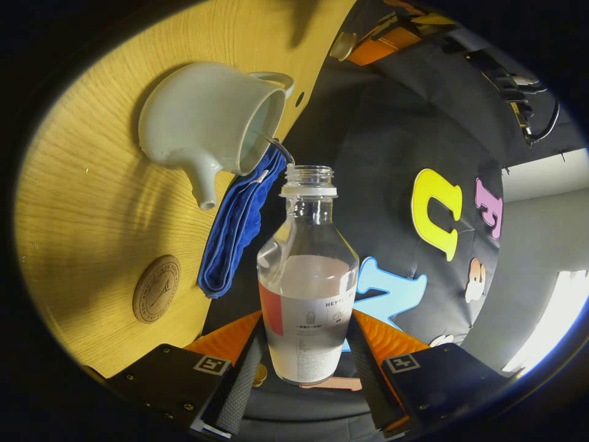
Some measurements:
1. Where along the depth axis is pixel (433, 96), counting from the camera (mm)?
706 millimetres
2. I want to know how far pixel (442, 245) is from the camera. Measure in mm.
589 millimetres
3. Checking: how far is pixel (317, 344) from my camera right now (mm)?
93 millimetres
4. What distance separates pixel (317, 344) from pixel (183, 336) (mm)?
356 millimetres
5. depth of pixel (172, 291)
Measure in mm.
198 millimetres
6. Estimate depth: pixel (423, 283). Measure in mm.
552 millimetres
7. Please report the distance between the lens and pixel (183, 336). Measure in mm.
286 millimetres
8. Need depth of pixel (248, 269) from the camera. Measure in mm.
496 millimetres
